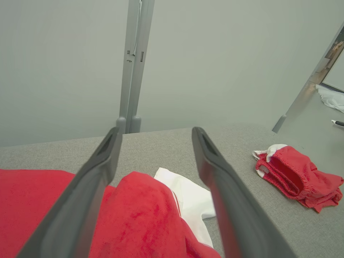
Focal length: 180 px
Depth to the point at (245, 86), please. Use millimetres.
902

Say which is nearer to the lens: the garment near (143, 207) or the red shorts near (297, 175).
garment

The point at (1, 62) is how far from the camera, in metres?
0.40

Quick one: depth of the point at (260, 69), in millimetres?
875

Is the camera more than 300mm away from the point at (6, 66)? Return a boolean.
true

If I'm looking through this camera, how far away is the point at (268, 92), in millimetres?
998

